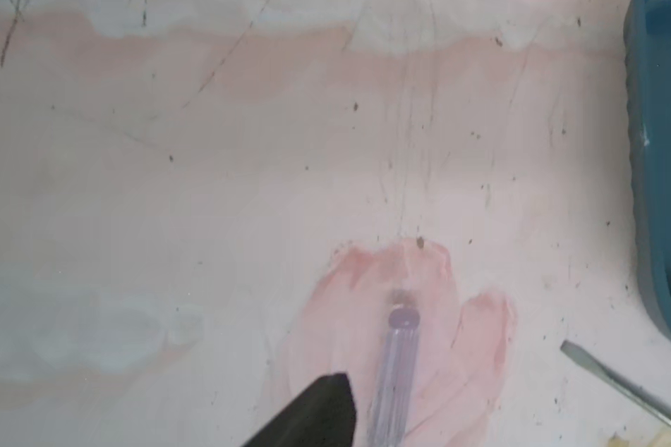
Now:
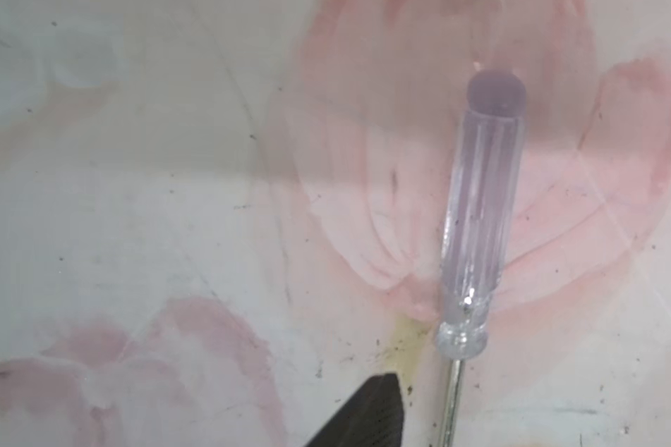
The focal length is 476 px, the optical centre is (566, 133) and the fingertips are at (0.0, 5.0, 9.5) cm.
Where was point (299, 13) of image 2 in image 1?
[305, 290]
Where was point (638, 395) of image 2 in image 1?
out of view
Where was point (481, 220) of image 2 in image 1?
[392, 396]
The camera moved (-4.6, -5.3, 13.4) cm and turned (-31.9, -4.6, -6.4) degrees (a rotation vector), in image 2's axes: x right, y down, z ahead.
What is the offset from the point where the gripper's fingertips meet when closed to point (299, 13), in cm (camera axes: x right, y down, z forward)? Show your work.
Same point in image 1: (305, 290)
Lens distortion: small
Corrected for the turn = (305, 290) rotated by (31.9, 4.6, 6.4) degrees = (355, -10)
Parallax in x = 355 - 299 = 56 px
Pixels from centre = 355 - 566 = -211 px
Depth = (focal length · move right - pixels from centre · move ahead) / parallax = (476 · (-4.6) - (-211) · 13.4) / 56 = (-2189.6 - (-2827.4)) / 56 = 637.8 / 56 = 11.4 cm
Right of the camera ≈ -6.4 cm
Down from the camera ≈ -2.7 cm
From the fingertips = (right, down, depth) - fingertips = (-6.4, -2.7, 11.4) - (0.0, 5.0, 9.5) = (-6.4, -7.7, 1.9) cm
Would closing now pinch that exact spot? no
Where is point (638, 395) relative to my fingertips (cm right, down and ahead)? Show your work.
Same point in image 1: out of view, so can't triangulate
Depth ≈ 15.6 cm
Right of the camera ≈ 2.3 cm
Down from the camera ≈ 8.1 cm
From the fingertips = (right, down, depth) - fingertips = (2.3, 8.1, 15.6) - (0.0, 5.0, 9.5) = (2.3, 3.1, 6.1) cm
Would closing now pinch that exact spot? no
